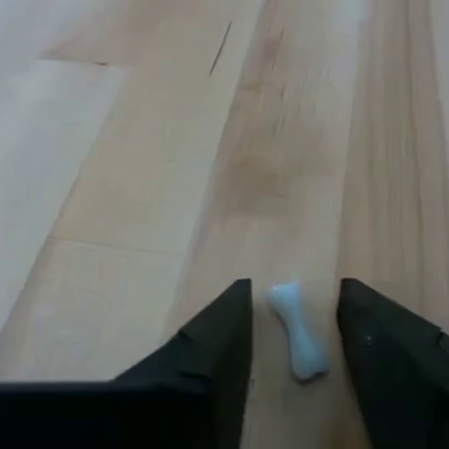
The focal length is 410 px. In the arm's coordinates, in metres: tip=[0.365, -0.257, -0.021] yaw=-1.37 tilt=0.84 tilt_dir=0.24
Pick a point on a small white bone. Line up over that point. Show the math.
Small white bone: at (298, 337)
Spot straight below the gripper: (298, 299)
Error right in the picture ≈ -0.001 m
Error up in the picture ≈ -0.014 m
Picture right, in the arm's axes = (cos(yaw), sin(yaw)) = (cos(-1.37), sin(-1.37)) = (0.199, -0.980)
Picture up, in the arm's axes = (-sin(yaw), cos(yaw)) = (0.980, 0.199)
Move = error right · picture right + error up · picture up = -0.001 · (0.199, -0.980) + (-0.014) · (0.980, 0.199) = (-0.014, -0.002) m
Target = tip + move = (0.365, -0.257) + (-0.014, -0.002) = (0.351, -0.259) m
Distance to move = √((-0.014)² + (-0.002)²) = 0.014 m
Lined up already (within 0.02 m)? 0.014 < 0.02, so yes
